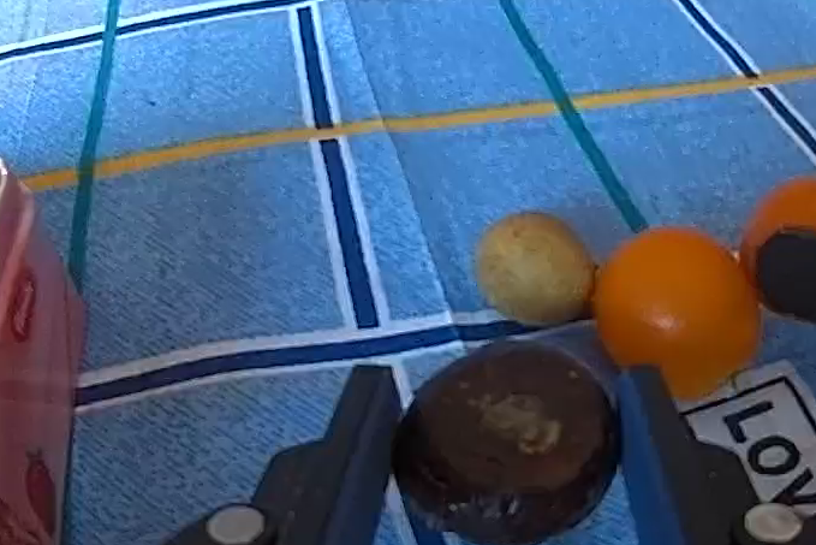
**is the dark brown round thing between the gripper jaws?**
Yes, it's sitting between the two jaws.

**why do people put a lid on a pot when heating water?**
It keeps the heat in so the water boils faster.

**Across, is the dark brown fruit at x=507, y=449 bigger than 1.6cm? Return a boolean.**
True

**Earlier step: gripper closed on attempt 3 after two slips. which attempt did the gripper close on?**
Attempt 3

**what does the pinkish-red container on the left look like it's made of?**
It looks like see-through plastic.

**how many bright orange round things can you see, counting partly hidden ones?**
There are two bright orange round things.

